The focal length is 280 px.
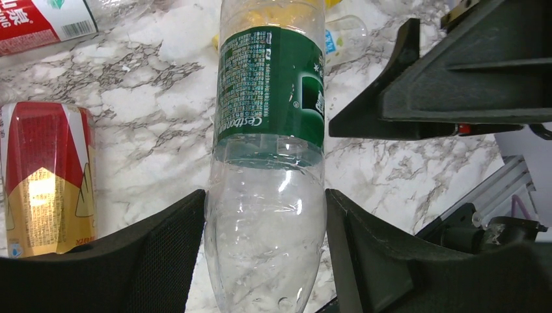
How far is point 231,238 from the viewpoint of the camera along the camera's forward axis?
118mm

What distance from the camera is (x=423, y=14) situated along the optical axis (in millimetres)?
560

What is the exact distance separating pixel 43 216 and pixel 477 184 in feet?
2.31

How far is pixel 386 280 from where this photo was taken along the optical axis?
6.6 cm

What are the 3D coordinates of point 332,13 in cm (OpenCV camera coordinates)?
(9.1, -24.4, 46.7)

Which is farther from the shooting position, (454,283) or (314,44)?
(314,44)

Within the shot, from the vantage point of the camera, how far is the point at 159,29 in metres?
0.35

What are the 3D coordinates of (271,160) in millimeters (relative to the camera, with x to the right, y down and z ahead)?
(-3, 0, 121)

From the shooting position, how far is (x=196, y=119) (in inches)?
14.24

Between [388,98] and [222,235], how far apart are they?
9.4cm

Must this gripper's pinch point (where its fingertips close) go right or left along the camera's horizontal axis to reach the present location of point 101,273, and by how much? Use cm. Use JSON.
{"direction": "left", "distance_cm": 3.0}

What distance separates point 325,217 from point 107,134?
291 millimetres

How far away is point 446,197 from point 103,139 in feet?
1.89

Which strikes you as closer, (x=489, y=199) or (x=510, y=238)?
(x=510, y=238)

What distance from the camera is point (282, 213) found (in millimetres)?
120

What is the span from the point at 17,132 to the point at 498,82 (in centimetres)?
33.6

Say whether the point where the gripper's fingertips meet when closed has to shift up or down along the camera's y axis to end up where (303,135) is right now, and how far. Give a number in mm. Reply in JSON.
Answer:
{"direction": "up", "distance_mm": 29}

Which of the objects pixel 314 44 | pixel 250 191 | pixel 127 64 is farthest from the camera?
pixel 127 64

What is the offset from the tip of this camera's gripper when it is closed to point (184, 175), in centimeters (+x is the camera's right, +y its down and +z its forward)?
(-10.9, 0.1, 20.0)

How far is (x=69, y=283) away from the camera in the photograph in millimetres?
50

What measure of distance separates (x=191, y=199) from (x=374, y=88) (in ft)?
0.55

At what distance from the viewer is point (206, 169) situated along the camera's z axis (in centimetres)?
36.1

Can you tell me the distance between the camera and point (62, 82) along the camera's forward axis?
0.31 m

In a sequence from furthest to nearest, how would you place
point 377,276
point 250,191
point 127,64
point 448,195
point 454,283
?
1. point 448,195
2. point 127,64
3. point 250,191
4. point 377,276
5. point 454,283

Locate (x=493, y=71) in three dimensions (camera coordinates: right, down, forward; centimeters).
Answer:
(9.5, -3.9, 12.4)

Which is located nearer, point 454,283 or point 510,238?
point 454,283

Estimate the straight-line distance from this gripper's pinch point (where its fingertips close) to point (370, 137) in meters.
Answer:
0.12
